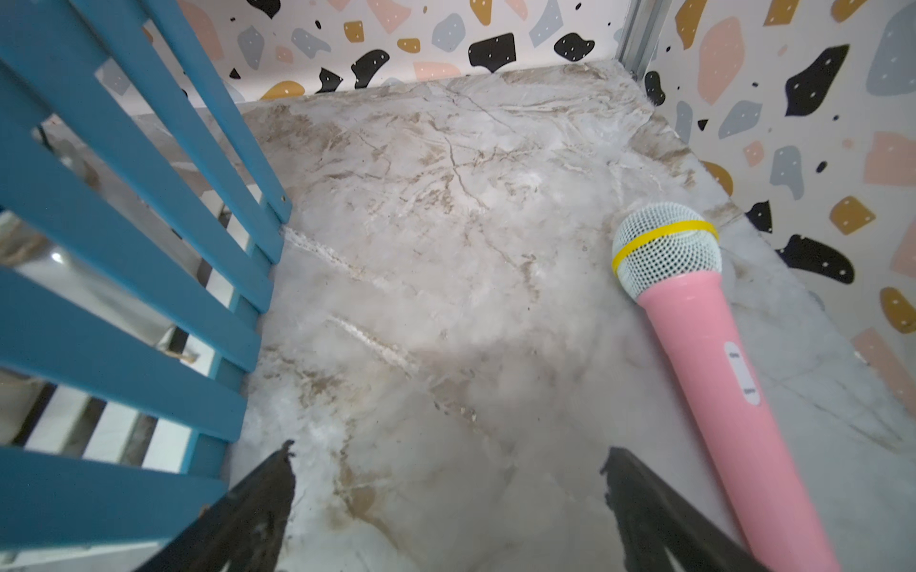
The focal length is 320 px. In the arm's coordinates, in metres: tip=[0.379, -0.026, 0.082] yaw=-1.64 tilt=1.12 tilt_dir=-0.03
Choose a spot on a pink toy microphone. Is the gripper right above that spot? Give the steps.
Pink toy microphone: at (718, 377)
Going straight down, the gripper lands at: (462, 495)
Gap right in the image: about 0.115 m
Gap up in the image: about 0.039 m
Image right, in the arm's axes = (cos(yaw), sin(yaw)) = (cos(-1.64), sin(-1.64)) = (-0.069, -0.998)
Image up, in the arm's axes = (-sin(yaw), cos(yaw)) = (0.998, -0.069)
Move = gap right * image right + gap up * image up = 0.115 * (-0.069, -0.998) + 0.039 * (0.998, -0.069) = (0.031, -0.117) m
Goal = tip + move = (0.379, -0.026) + (0.031, -0.117) = (0.410, -0.143) m
Distance to move = sqrt(0.031^2 + (-0.117)^2) = 0.121 m
Lined up (within 0.02 m)? 0.121 >= 0.02, so no
